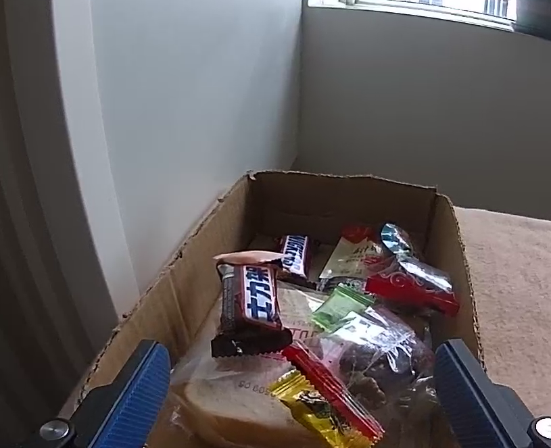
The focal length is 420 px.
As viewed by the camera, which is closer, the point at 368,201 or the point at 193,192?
the point at 368,201

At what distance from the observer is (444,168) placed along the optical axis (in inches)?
31.94

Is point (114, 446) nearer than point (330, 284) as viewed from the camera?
Yes

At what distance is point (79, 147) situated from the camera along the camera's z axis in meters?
0.217

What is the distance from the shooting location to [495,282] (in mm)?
305

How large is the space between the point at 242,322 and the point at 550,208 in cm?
86.1

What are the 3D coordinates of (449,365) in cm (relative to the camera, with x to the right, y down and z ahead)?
(4.6, 3.8, 9.9)

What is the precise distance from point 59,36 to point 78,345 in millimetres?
250

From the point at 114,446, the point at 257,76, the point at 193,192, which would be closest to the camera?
the point at 114,446

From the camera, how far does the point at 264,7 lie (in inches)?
20.75

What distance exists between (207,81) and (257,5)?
18.6cm

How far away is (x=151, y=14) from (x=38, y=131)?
5.11 inches

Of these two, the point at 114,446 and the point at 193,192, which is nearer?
the point at 114,446

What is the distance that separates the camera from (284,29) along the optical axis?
0.641 m

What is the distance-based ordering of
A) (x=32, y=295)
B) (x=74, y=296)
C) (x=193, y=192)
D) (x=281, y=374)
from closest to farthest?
(x=281, y=374), (x=74, y=296), (x=32, y=295), (x=193, y=192)

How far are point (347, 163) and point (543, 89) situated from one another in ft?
1.467

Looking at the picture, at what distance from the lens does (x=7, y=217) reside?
0.857 ft

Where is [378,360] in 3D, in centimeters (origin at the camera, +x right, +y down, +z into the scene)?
(4.5, 6.0, 17.3)

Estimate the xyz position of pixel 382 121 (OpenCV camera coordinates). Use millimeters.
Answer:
(213, -208, 800)

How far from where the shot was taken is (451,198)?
0.838 m

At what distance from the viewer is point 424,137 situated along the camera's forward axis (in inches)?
31.17

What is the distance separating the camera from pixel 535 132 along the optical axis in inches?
28.21

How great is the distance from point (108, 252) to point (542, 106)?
81.3 centimetres
